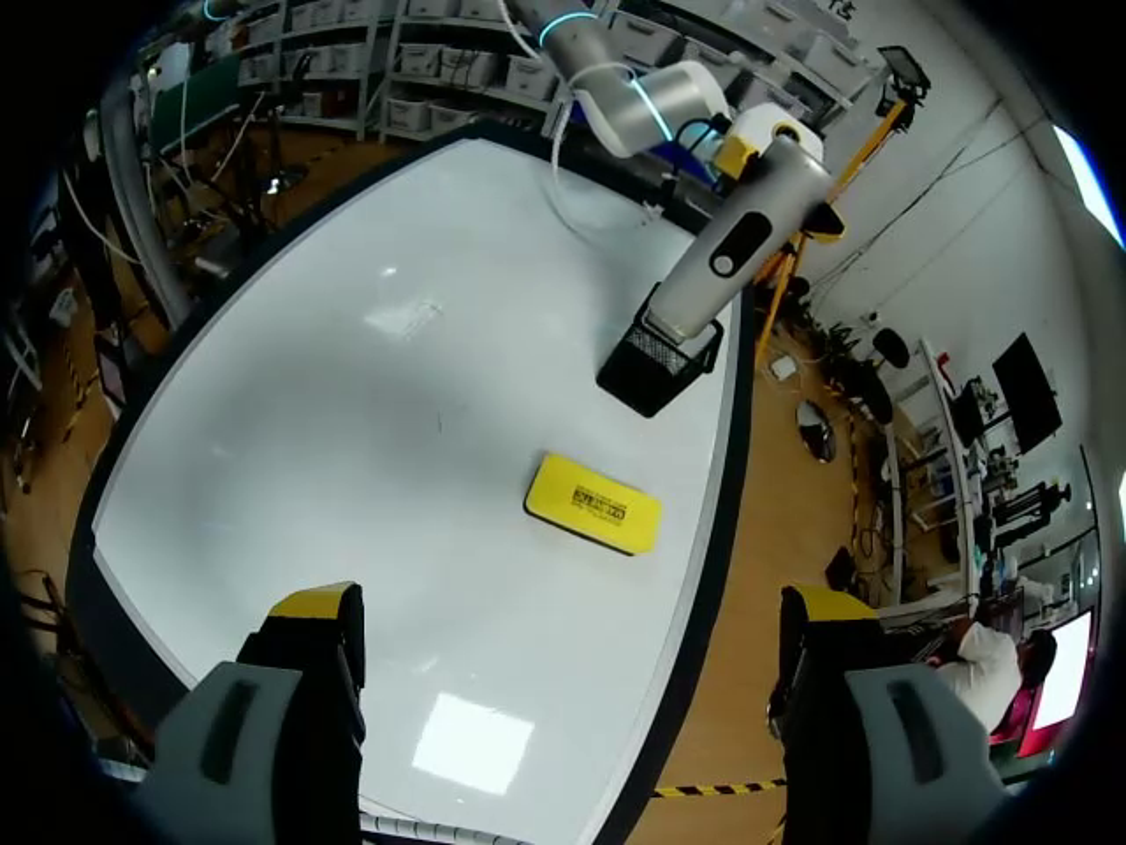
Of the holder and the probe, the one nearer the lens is the probe.
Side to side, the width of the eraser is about 52 mm.
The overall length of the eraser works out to 111 mm.
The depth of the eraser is 291 mm.
